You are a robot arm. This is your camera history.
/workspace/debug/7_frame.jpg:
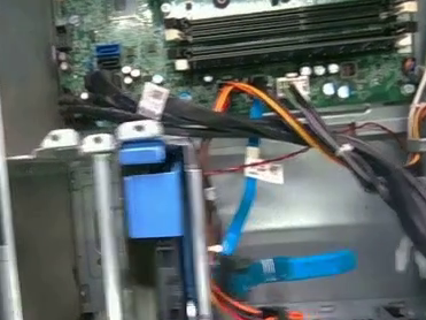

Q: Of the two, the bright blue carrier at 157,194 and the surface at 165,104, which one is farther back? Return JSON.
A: {"result": "surface at 165,104"}
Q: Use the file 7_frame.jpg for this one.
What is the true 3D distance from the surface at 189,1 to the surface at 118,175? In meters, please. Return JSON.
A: {"result_m": 0.179}
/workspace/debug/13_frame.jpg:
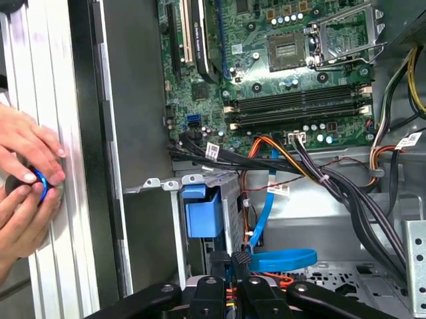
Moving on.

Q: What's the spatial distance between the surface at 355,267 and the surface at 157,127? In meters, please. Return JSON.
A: {"result_m": 0.287}
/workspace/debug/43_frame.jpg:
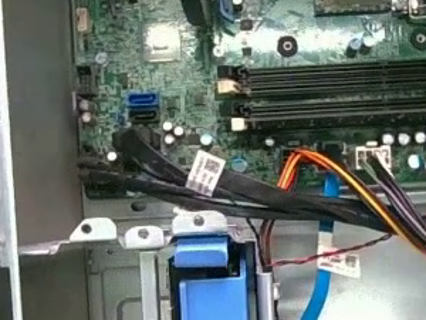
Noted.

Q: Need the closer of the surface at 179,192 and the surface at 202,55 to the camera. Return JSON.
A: {"result": "surface at 179,192"}
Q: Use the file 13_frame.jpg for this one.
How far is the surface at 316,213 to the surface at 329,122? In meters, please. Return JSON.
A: {"result_m": 0.112}
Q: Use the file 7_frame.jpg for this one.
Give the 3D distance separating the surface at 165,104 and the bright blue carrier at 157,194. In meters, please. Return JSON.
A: {"result_m": 0.086}
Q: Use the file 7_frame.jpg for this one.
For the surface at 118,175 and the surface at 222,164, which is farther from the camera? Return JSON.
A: {"result": "surface at 222,164"}
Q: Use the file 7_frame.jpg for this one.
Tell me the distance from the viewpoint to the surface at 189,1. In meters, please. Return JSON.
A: {"result_m": 0.323}
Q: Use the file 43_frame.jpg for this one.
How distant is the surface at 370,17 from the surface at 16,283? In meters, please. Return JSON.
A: {"result_m": 0.242}
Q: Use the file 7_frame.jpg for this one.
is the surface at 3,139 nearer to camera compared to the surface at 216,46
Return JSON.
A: {"result": true}
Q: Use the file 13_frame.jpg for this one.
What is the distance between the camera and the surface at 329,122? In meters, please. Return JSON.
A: {"result_m": 0.293}
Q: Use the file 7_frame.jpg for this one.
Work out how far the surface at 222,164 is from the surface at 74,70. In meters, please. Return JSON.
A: {"result_m": 0.127}
